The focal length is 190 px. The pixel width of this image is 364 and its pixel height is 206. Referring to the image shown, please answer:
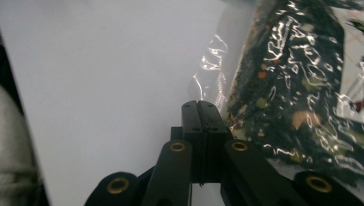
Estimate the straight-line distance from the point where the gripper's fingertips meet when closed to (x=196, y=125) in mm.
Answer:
29

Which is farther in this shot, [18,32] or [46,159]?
[18,32]

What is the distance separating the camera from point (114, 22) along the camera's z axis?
0.186 metres

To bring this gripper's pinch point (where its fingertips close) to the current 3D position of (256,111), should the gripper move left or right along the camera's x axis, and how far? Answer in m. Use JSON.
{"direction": "right", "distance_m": 0.036}

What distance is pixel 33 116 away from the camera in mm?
137

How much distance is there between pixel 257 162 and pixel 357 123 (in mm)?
75

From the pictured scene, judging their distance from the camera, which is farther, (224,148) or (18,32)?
(18,32)

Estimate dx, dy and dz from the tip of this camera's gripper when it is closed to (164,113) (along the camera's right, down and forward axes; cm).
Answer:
(-2.1, -0.1, 2.3)

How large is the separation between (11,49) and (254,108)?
21.7cm

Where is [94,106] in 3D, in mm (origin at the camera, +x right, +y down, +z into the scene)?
(-65, 2, 139)

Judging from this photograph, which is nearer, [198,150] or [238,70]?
[198,150]

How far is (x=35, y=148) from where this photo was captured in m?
0.125

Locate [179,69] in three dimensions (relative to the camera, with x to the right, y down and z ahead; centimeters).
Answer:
(-0.2, -2.8, 15.4)

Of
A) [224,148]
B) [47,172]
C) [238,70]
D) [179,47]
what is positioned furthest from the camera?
[179,47]

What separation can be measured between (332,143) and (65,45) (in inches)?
8.44

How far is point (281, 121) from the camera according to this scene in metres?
0.105

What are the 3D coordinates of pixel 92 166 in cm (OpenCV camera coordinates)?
(-5.6, 4.0, 11.8)

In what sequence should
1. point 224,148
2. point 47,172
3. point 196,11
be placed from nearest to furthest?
1. point 224,148
2. point 47,172
3. point 196,11

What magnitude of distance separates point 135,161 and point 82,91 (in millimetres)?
73

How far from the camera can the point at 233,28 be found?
0.581 ft

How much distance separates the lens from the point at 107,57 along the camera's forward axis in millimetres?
163

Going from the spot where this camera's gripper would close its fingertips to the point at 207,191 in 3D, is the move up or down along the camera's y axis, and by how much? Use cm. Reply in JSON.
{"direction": "down", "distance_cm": 3.9}

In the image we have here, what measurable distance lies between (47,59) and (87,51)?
35mm

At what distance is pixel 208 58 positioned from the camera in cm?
15.9

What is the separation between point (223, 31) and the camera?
0.175 m

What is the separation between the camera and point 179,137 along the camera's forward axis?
0.281ft

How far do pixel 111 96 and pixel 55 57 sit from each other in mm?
72
